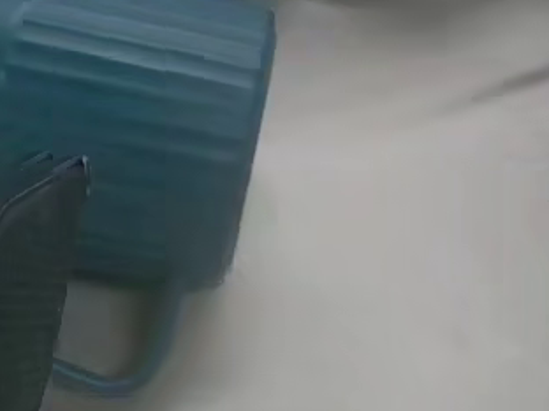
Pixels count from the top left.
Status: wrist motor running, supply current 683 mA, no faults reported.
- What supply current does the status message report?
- The reported supply current is 683 mA.
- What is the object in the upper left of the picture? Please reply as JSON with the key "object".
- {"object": "blue ribbed mug"}
- Under 40 centimeters from the camera, pixel (449, 36)?
- yes
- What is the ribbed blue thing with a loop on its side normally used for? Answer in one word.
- Drinking
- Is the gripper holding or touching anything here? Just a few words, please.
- Not clear; it's beside a blue mug
